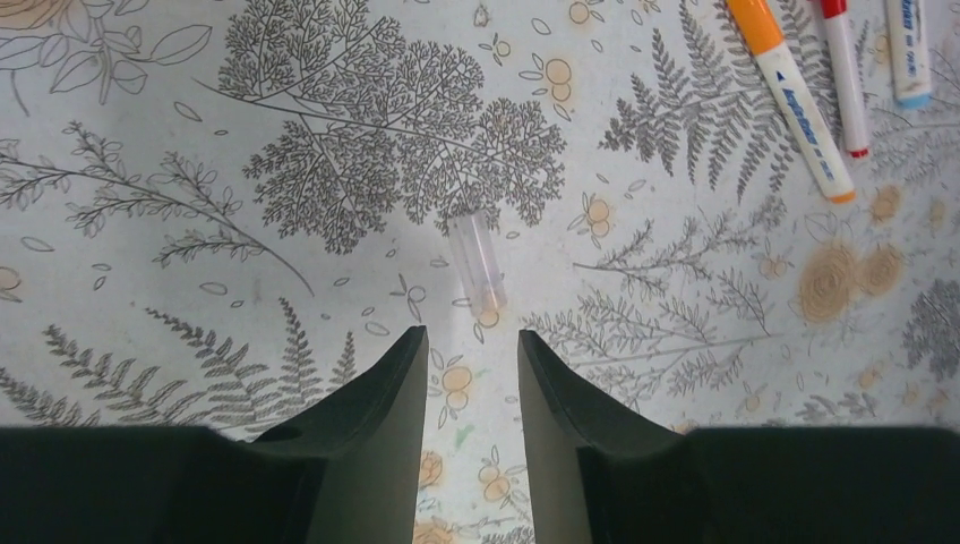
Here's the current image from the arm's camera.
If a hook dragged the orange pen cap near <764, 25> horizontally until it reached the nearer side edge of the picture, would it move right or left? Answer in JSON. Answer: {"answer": "right"}
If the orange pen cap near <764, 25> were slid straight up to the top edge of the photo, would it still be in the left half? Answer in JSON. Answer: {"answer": "no"}
